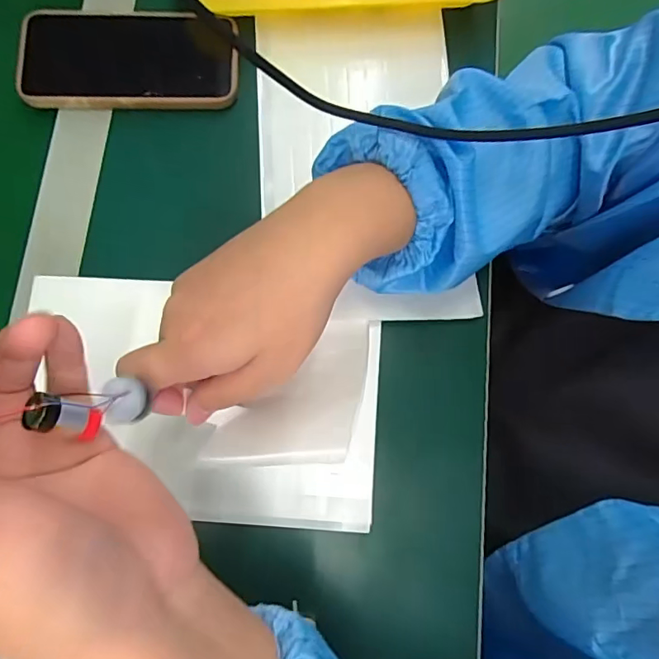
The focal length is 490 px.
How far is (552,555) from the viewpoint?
0.918 feet

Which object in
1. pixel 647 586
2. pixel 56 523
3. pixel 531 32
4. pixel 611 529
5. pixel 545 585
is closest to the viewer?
pixel 56 523

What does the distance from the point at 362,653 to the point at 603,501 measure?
17.3 centimetres

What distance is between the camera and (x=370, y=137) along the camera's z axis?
0.909 ft

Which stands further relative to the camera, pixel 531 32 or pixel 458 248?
pixel 531 32

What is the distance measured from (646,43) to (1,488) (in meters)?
0.377

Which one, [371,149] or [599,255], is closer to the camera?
[371,149]

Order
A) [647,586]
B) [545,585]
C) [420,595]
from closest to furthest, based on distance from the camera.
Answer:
1. [647,586]
2. [545,585]
3. [420,595]

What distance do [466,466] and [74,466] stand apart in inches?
10.35

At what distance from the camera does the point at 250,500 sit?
0.327m

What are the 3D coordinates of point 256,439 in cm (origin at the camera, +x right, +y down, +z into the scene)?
(-4.1, 6.2, 27.8)

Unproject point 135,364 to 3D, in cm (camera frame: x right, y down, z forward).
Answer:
(-10.4, 1.9, 26.0)

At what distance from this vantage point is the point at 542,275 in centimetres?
41.3

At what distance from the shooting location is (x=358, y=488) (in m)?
0.332

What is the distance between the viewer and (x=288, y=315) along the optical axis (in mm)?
249

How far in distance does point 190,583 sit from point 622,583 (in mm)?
188

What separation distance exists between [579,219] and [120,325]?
0.324 metres

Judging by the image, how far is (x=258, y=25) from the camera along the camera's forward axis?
36.7cm

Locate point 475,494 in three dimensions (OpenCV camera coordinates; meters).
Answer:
(0.102, 0.115, 0.354)

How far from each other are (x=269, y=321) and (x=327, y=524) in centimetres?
15.0

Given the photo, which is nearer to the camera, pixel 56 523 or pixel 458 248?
pixel 56 523

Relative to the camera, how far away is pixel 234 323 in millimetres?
246

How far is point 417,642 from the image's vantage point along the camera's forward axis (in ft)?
1.018
